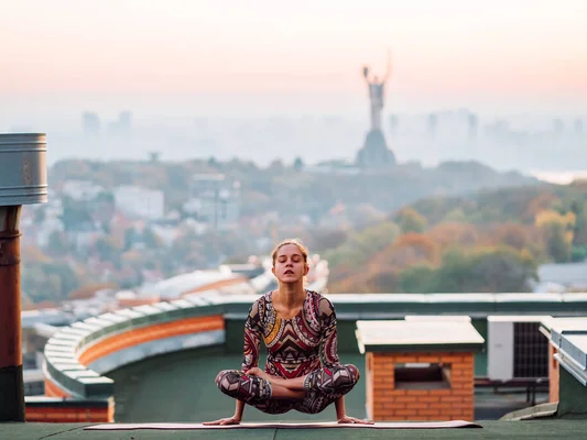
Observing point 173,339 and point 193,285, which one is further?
point 193,285

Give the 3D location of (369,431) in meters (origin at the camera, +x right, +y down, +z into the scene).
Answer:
(0.41, 1.14, 5.59)

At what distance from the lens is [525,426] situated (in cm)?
589

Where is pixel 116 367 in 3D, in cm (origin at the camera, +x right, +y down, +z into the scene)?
(-207, 173, 1211)

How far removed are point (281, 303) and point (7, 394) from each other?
2.68m

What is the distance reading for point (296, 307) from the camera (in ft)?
19.3

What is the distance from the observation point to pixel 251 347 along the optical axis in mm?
5983

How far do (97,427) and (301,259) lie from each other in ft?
4.92

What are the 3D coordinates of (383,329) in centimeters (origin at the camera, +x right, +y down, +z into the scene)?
(87, 106, 1004)

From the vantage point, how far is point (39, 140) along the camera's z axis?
7.57 meters

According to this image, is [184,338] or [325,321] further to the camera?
[184,338]

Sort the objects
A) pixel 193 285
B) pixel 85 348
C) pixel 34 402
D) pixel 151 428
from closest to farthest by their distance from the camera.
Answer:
pixel 151 428 < pixel 34 402 < pixel 85 348 < pixel 193 285

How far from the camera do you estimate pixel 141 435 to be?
5.61 m

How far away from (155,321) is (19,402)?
5138mm

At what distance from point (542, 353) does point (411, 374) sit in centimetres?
197

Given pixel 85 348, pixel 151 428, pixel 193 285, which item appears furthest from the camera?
pixel 193 285

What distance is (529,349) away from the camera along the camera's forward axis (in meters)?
11.3

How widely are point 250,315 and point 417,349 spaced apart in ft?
12.4

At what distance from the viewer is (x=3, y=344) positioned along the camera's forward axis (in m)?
7.46

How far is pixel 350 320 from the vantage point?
1300 cm

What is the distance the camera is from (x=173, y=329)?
12.9m

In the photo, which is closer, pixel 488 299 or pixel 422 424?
pixel 422 424

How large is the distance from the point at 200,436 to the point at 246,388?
381mm
